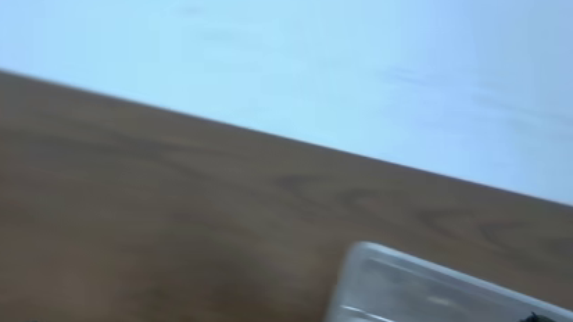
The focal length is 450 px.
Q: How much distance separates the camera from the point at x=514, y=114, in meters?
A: About 0.621 meters.
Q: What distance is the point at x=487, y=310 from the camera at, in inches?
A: About 18.0 inches.
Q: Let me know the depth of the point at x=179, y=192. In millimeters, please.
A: About 574 millimeters.
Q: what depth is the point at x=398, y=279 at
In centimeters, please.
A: About 47.4 centimeters.
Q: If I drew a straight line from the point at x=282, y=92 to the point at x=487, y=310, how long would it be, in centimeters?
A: About 38.5 centimeters.
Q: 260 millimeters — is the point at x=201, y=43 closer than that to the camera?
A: No.
